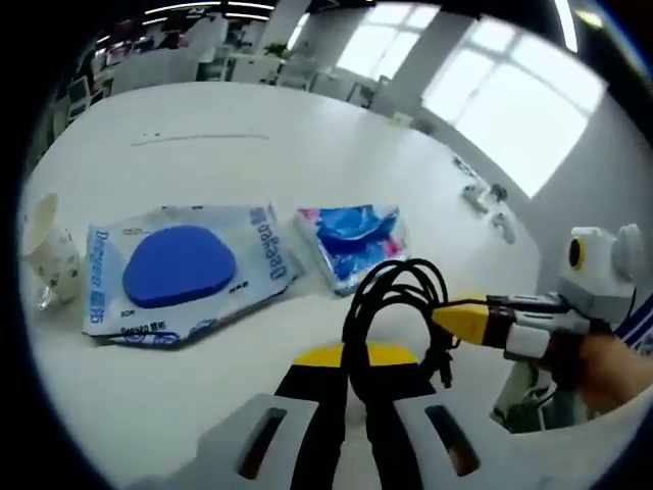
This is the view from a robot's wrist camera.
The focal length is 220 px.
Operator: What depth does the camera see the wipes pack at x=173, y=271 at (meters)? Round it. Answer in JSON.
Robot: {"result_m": 0.14}
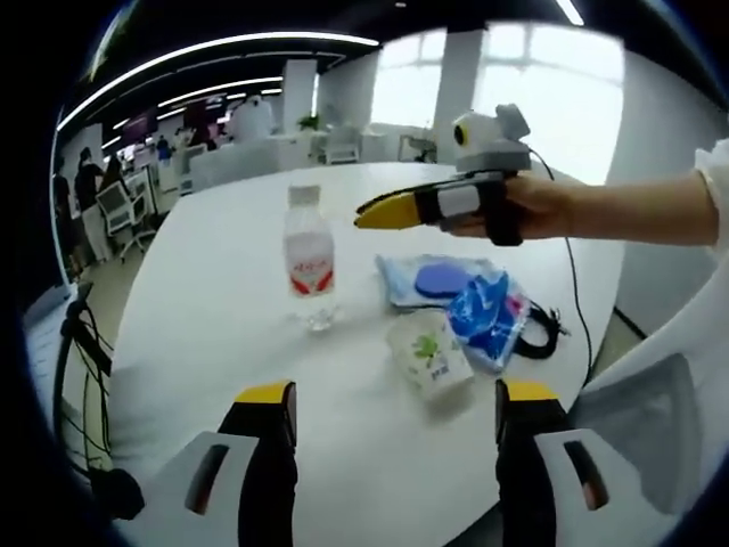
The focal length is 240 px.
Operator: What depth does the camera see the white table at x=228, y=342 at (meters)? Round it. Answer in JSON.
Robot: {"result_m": 0.25}
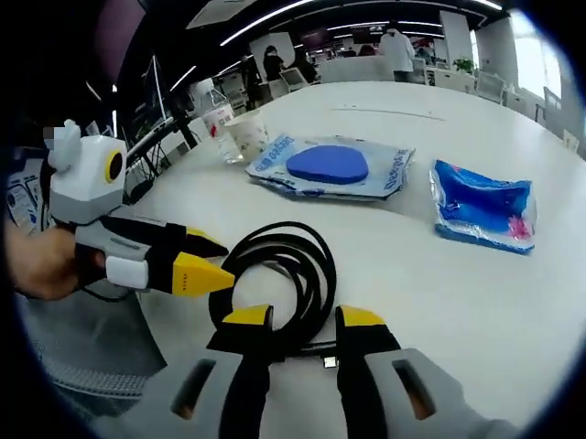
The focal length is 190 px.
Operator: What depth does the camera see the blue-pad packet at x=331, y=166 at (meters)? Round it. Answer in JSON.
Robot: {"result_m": 0.22}
